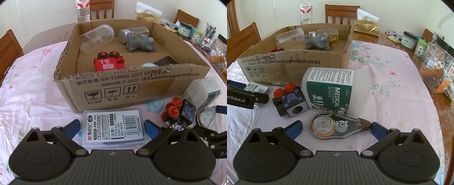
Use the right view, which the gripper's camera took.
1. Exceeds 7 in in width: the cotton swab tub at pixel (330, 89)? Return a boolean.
false
